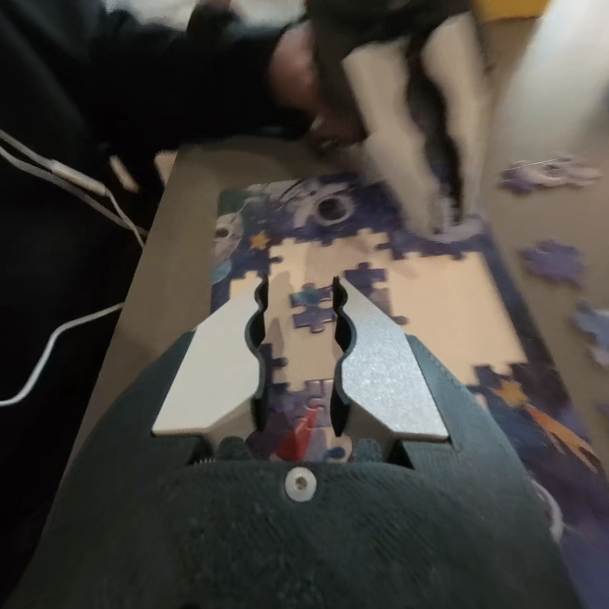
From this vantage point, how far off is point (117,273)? ~221 mm
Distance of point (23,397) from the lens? ~163 mm
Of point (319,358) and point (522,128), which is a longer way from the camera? point (522,128)
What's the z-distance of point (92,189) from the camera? ~217 mm
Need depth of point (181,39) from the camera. ~227 mm
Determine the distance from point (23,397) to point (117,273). ~104 mm
